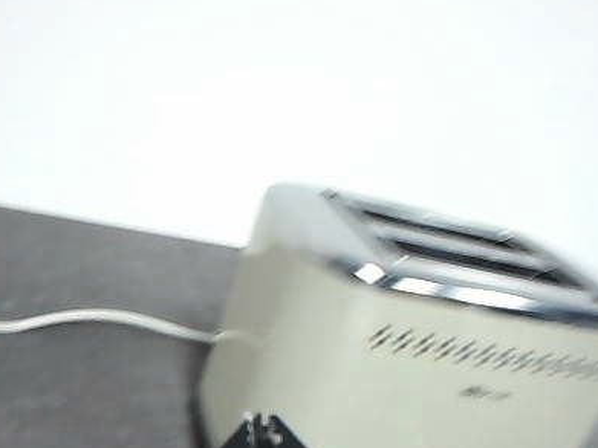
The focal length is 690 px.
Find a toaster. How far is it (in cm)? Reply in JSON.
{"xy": [439, 355], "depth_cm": 37.3}
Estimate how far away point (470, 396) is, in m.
0.393
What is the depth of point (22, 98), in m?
0.720
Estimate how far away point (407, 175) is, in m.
0.886
